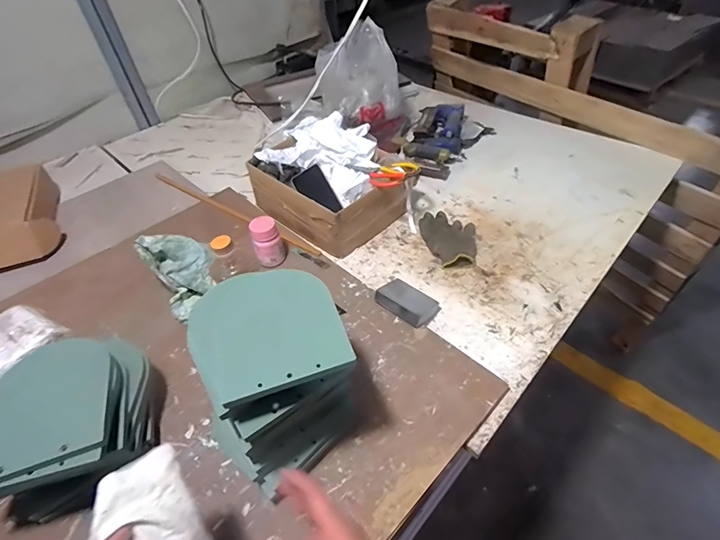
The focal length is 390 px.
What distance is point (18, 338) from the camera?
0.601 meters

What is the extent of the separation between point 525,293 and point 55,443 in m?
0.755

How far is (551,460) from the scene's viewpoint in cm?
137.8

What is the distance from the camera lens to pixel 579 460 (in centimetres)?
141.1

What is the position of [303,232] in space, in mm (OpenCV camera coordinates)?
(-129, -87, 887)

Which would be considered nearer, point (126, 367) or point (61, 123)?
point (126, 367)

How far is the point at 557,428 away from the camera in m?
1.421

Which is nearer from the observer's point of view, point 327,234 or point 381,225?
point 327,234

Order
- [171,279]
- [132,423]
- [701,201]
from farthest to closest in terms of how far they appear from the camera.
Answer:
[701,201] > [171,279] > [132,423]

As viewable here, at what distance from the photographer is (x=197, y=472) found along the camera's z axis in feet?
1.768

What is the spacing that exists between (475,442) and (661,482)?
48.79 inches

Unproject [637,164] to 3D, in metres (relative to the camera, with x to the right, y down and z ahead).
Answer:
(0.753, -0.286, 1.045)

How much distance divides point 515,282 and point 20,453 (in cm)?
79.5

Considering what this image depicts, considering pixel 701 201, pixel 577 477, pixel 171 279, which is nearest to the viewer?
pixel 171 279

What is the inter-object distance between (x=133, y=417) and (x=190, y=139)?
1.036 metres

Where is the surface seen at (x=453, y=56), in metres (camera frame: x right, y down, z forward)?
(0.368, -0.842, 1.521)

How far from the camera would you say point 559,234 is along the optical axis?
86.2 cm

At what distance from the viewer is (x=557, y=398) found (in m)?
1.471

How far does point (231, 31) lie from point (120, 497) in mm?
1637

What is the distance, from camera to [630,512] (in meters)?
1.319

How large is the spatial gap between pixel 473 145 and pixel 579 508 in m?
1.332

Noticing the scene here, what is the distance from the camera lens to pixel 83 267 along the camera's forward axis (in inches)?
33.49

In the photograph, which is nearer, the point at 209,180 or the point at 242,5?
the point at 209,180
